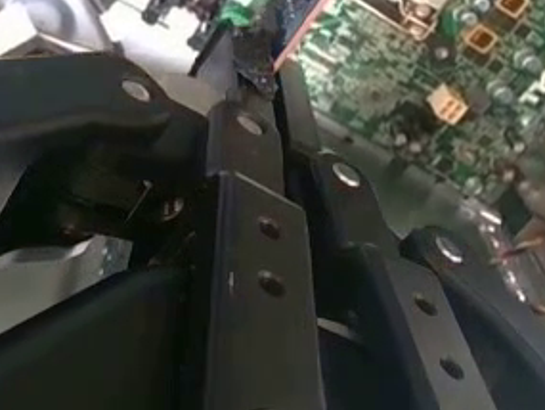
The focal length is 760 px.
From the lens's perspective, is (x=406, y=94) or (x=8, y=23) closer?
(x=8, y=23)

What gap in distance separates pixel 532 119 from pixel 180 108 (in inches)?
9.78

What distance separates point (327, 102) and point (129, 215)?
0.218 m

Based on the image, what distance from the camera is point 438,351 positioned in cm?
8.7

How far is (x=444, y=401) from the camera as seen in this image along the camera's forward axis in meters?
0.079

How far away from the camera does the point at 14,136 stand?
0.089 meters

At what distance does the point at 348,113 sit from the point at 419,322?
24.1 cm

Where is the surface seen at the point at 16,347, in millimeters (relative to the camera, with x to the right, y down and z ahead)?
(-23, 13, 69)

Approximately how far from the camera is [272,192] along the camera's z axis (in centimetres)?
11.0

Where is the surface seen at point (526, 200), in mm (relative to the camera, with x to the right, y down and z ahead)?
(109, -3, 336)

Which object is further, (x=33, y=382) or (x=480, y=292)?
(x=480, y=292)

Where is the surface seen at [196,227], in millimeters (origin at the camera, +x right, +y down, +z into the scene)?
(-10, 3, 97)

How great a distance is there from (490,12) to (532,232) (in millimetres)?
96

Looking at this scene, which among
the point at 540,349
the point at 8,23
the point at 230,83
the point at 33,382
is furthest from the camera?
the point at 8,23

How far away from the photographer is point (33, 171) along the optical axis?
10.1cm

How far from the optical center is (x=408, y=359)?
0.275 ft

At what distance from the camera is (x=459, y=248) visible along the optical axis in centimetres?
12.0

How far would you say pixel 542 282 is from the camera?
0.322m

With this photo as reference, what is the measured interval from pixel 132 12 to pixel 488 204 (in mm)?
184

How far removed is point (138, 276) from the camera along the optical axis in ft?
0.283

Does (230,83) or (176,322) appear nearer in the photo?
(176,322)

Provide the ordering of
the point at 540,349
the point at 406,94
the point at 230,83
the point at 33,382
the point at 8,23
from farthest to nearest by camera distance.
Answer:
the point at 406,94, the point at 8,23, the point at 230,83, the point at 540,349, the point at 33,382

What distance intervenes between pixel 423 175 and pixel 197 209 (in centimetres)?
26.1
